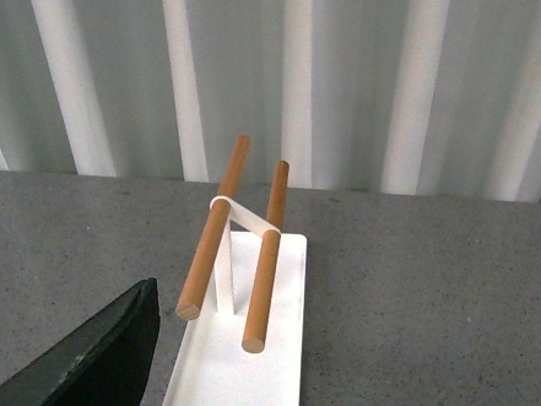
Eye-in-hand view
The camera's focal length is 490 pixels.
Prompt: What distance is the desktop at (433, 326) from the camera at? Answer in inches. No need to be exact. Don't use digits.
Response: nineteen inches

